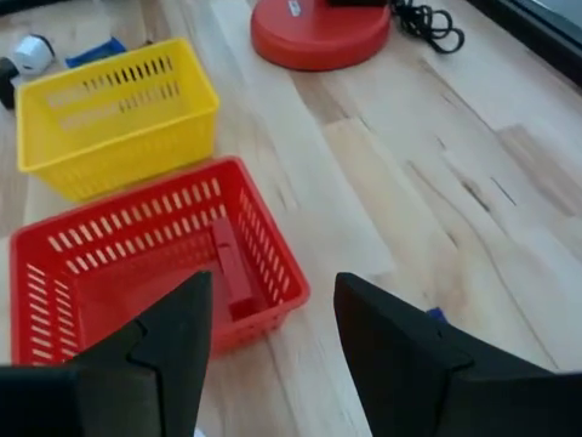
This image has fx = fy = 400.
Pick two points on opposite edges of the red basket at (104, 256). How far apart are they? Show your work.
Physical size ~ 15.0 cm
Edges: (13, 325), (281, 235)
Size in the image = sqrt((281 - 13)**2 + (325 - 235)**2) = 283 px
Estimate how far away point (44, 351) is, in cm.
21.7
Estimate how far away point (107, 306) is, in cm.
26.8
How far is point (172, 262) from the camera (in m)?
0.282
